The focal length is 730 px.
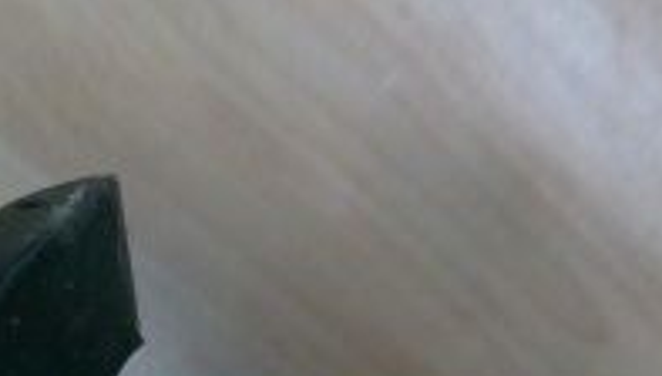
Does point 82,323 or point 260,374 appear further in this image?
point 260,374

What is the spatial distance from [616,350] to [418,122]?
0.208ft

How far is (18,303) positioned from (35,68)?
7.8 cm

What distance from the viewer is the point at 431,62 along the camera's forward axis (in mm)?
138

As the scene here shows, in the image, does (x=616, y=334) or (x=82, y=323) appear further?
(x=616, y=334)

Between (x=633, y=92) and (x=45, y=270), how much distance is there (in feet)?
0.360

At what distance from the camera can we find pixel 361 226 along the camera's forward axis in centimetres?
14.3

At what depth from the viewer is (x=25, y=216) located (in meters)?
0.082

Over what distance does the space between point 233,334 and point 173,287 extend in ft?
0.048

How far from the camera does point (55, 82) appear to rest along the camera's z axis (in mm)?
140

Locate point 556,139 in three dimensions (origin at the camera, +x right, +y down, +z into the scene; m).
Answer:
(0.044, -0.010, 0.139)

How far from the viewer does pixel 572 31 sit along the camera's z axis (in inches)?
5.36

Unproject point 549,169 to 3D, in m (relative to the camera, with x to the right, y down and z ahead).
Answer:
(0.043, -0.004, 0.140)

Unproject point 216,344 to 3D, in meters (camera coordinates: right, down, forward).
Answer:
(-0.021, 0.030, 0.146)

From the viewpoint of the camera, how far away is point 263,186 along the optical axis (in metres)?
0.142

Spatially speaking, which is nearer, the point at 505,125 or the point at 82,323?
the point at 82,323

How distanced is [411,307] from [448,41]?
0.172 ft

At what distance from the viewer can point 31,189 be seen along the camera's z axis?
0.143 meters

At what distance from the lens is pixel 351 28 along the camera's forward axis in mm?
137

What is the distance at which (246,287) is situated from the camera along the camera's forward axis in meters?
0.145
